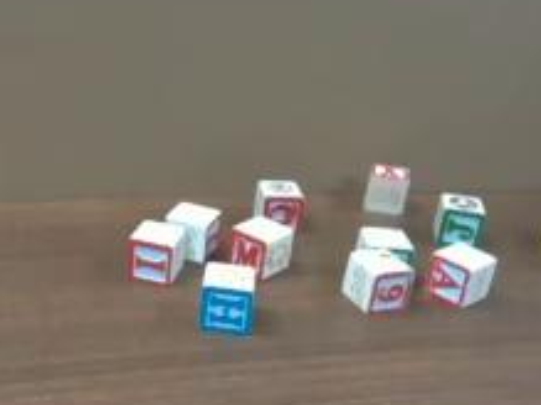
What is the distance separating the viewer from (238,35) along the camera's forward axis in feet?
2.000

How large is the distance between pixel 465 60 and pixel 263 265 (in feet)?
0.877

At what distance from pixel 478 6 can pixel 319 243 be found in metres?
0.227

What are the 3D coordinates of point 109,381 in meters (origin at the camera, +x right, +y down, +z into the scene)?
(-0.084, 0.094, 0.408)

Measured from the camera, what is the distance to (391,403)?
0.426 meters

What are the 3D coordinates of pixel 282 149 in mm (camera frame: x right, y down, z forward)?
(7, -41, 662)

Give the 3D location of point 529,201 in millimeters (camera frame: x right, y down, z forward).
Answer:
(218, 2, 727)

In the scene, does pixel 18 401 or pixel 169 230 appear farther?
pixel 169 230

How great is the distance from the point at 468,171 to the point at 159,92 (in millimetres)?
285

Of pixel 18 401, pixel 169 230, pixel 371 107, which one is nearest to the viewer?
pixel 18 401

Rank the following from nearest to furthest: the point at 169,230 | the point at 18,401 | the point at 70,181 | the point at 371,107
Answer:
1. the point at 18,401
2. the point at 169,230
3. the point at 70,181
4. the point at 371,107

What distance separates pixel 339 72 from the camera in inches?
25.57

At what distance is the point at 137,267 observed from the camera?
0.510m

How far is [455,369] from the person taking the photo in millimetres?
466

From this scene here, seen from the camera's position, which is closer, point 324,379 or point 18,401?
point 18,401

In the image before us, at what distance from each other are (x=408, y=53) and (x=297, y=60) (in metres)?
0.091

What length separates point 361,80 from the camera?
2.162ft

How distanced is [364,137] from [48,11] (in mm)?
273

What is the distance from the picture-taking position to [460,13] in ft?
2.171

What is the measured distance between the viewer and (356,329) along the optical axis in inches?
19.34

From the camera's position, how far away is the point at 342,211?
654 millimetres

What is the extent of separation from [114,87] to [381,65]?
8.29 inches
